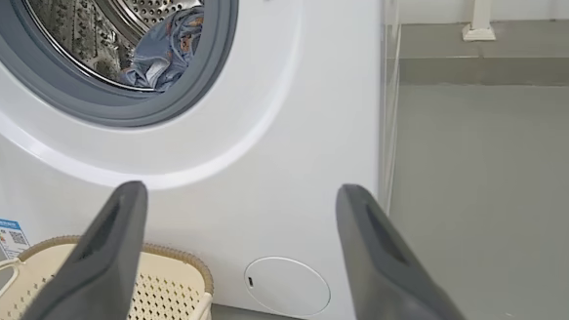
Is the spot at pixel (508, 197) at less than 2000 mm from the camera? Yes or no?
Yes.
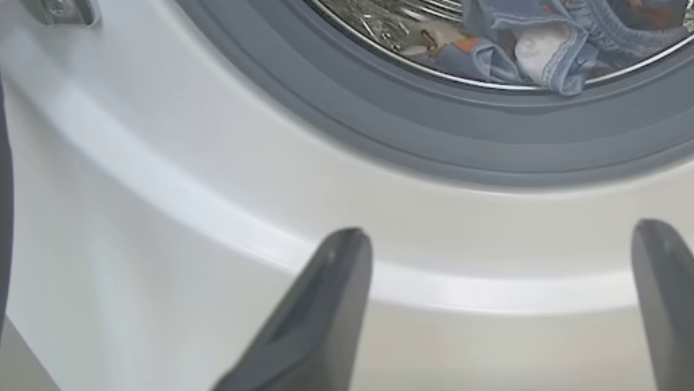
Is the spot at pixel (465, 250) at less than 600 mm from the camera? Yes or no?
Yes.
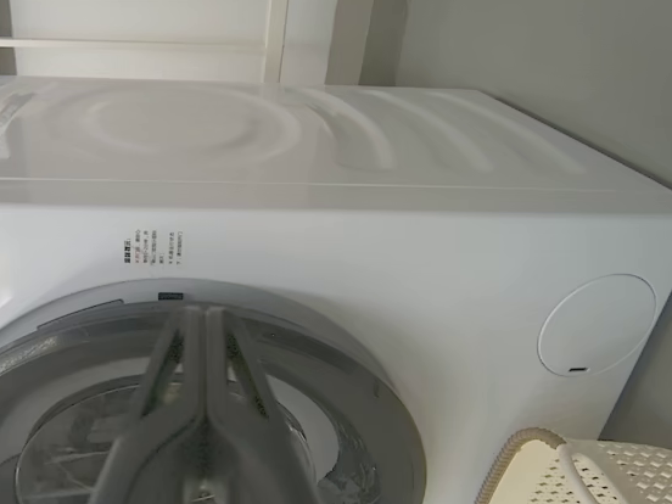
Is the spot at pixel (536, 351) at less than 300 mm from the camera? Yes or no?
No.
